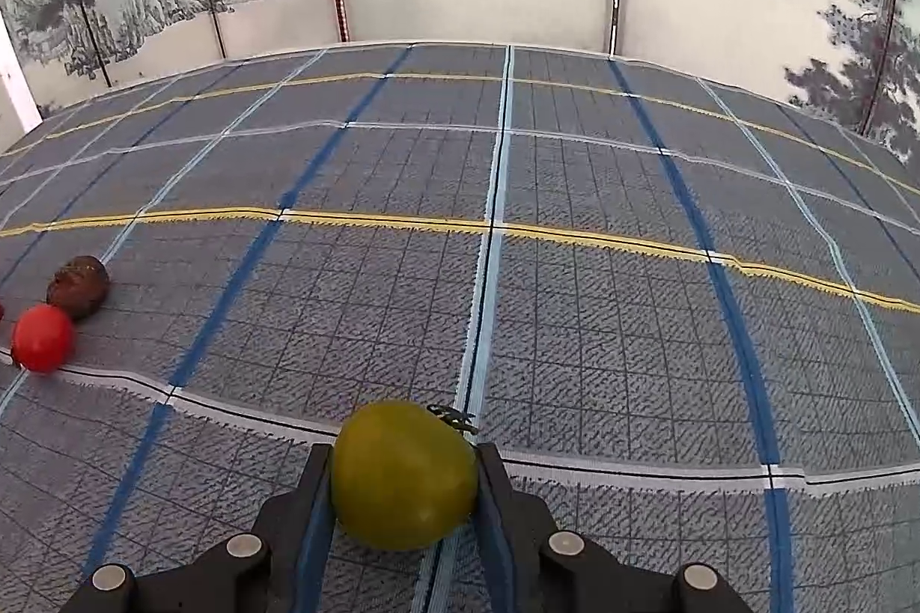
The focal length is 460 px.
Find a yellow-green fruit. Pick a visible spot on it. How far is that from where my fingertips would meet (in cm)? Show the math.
Where the fingertips would meet: at (407, 467), depth ≈ 12.9 cm
Yellow-green fruit: at (404, 471), depth ≈ 9.2 cm
Forward = object depth - fingertip depth = 9.2 - 12.9 = -3.7 cm
Right of the fingertips ≈ -0.1 cm
Down from the fingertips ≈ -0.9 cm
Straight-line distance = √(forward² + right² + down²) = √((-3.7)² + (-0.1)² + (-0.9)²) = 3.8 cm
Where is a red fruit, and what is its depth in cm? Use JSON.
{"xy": [42, 336], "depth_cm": 15.4}
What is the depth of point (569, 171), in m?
0.225
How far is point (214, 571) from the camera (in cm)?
6.5
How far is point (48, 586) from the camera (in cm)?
10.3
